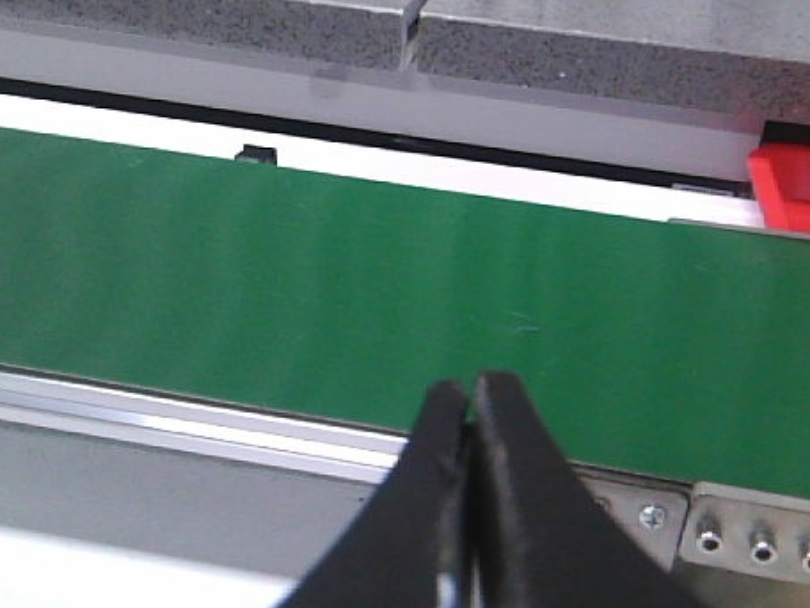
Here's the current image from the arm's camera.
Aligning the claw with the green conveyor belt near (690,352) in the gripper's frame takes 0.072 meters to the right and 0.081 meters down.
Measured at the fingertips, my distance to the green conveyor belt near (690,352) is 0.198 meters.
